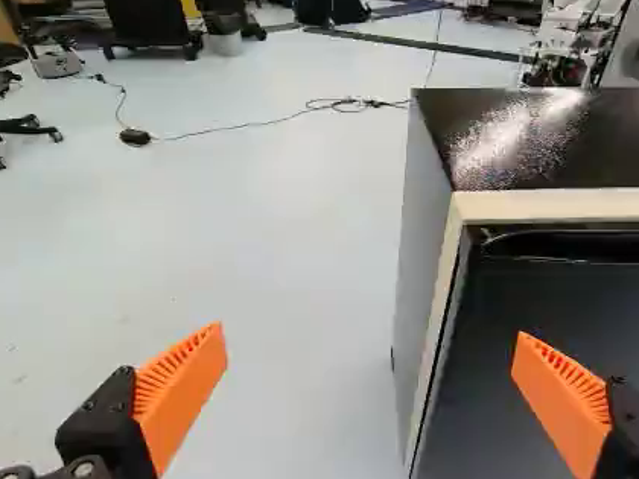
point (298, 126) vs point (55, 412) farther	point (298, 126)
lens-to-point (66, 379) distance	106 centimeters
point (52, 34) z-depth	376 centimeters
camera range to point (338, 38)	443 centimeters
camera range to point (222, 130)	239 centimeters
